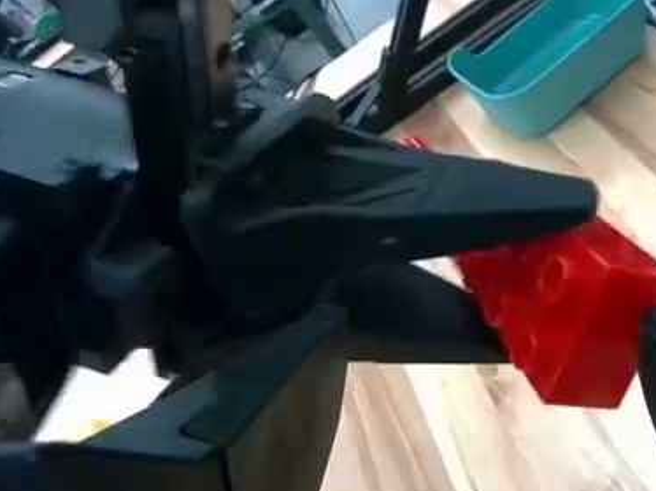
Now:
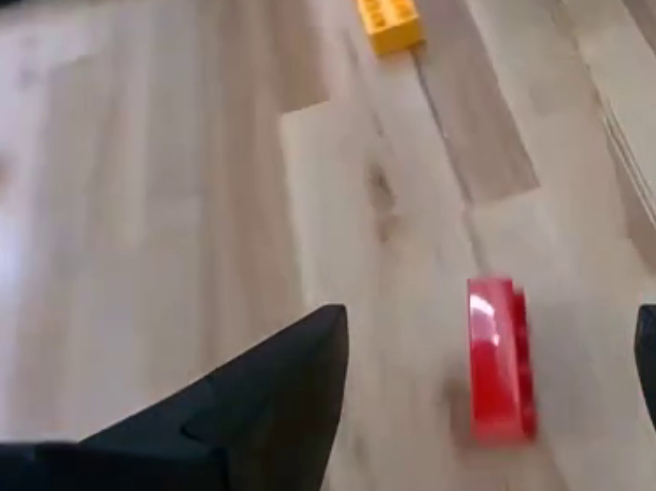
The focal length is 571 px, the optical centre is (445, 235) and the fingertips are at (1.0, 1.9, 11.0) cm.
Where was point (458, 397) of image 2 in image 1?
out of view
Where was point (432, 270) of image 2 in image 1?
[543, 419]
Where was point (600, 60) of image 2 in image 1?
[622, 201]
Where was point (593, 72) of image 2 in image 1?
[623, 214]
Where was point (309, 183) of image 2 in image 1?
[424, 369]
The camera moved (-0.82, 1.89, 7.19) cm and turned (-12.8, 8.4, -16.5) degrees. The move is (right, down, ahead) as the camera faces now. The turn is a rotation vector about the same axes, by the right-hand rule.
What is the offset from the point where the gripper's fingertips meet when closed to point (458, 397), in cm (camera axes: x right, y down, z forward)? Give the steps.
Match in image 1: out of view, so can't triangulate
Estimated depth ≈ 25.2 cm
Right of the camera = (x − centre x) × depth / focal length = (458 − 445) × 25.2 / 571 = 0.6 cm
Down from the camera = (y − centre y) × depth / focal length = (397 − 235) × 25.2 / 571 = 7.1 cm
From the fingertips = (right, down, depth) − fingertips = (0.6, 7.1, 25.2) − (1.0, 1.9, 11.0) = (-0.4, 5.2, 14.2) cm
If I closed now, would that point be between the fingertips? no
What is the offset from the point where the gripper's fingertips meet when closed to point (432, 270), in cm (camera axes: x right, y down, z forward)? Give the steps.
Match in image 1: (543, 419)
Lens distortion: small
Corrected for the turn = (543, 419) rotated by (12.8, -8.4, 16.5) degrees = (421, 293)
Shift in y = 293 − 270 = 23 px
Pixels from centre = 293 − 235 = 58 px
Depth = (focal length × move down − pixels from centre × move ahead) / shift = (571 × 1.89 − 58 × 7.19) / 23 = (1079.19 − 417.02) / 23 = 662.17 / 23 = 28.8 cm
Right of the camera = (x − centre x) × depth / focal length = (432 − 445) × 28.8 / 571 = -0.7 cm
Down from the camera = (y − centre y) × depth / focal length = (270 − 235) × 28.8 / 571 = 1.8 cm
From the fingertips = (right, down, depth) − fingertips = (-0.7, 1.8, 28.8) − (1.0, 1.9, 11.0) = (-1.7, -0.1, 17.8) cm
If I closed now, would that point be between the fingertips? no
